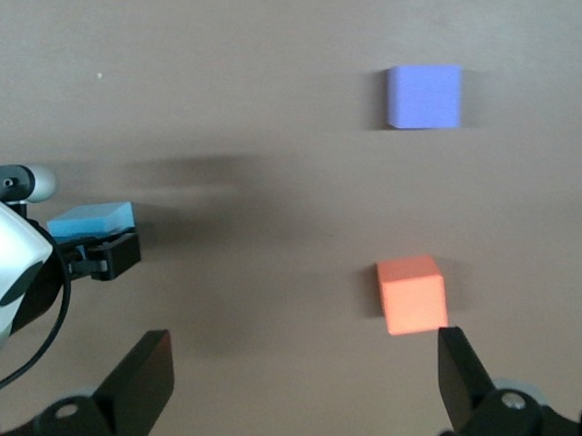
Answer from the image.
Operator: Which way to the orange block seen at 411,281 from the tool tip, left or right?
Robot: Right for the orange block seen at 411,281.
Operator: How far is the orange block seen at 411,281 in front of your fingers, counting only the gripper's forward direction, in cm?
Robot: Roughly 29.8 centimetres.
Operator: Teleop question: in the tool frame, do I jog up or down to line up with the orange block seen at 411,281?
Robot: To aim directly at the orange block seen at 411,281, the end effector must shift, in its own frame, down.
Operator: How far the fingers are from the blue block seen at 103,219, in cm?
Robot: 35.4 centimetres, roughly.
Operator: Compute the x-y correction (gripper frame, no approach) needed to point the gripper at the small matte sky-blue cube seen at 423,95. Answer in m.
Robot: The alignment correction needed for the small matte sky-blue cube seen at 423,95 in the gripper's own frame is 0.097 metres to the right and 0.101 metres up.
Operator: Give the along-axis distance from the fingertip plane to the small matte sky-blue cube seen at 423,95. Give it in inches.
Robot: The small matte sky-blue cube seen at 423,95 is 10.9 inches ahead.
